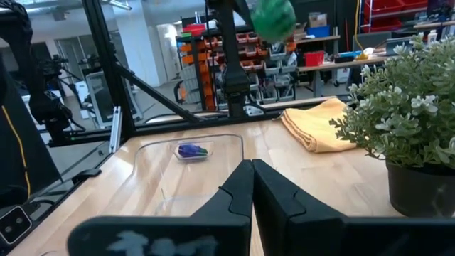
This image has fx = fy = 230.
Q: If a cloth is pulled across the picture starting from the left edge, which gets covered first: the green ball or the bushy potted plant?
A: the green ball
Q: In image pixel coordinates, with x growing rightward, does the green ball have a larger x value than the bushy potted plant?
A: no
